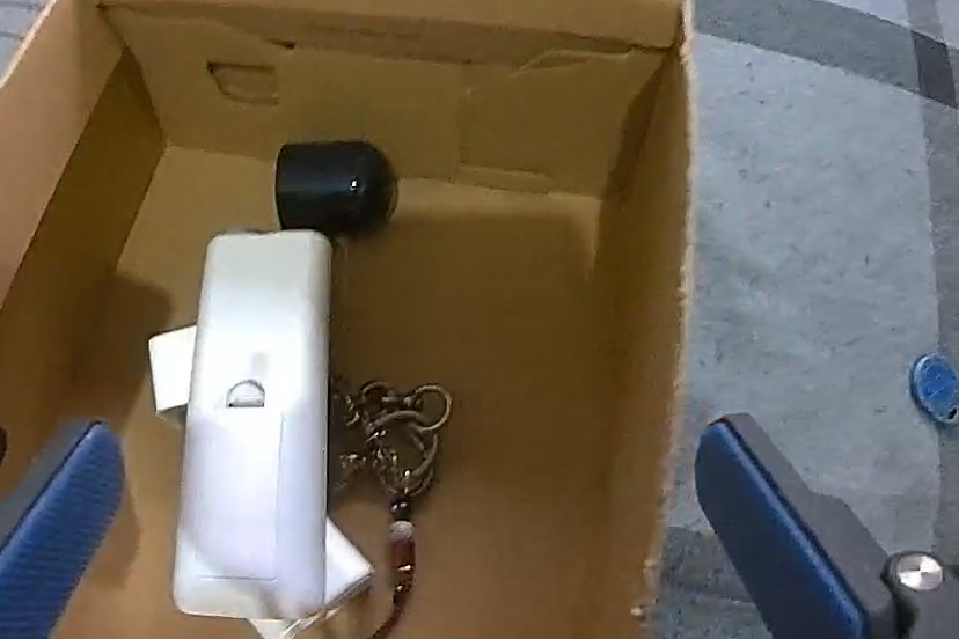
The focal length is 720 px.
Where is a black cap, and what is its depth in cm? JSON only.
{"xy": [337, 185], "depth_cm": 26.3}
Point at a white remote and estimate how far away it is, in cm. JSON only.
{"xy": [258, 412], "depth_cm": 20.9}
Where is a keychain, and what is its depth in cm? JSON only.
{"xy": [396, 435], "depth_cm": 24.5}
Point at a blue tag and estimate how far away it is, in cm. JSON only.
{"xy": [935, 380], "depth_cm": 23.9}
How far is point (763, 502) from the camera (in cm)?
8.5
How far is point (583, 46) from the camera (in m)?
0.217
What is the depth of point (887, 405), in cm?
23.9
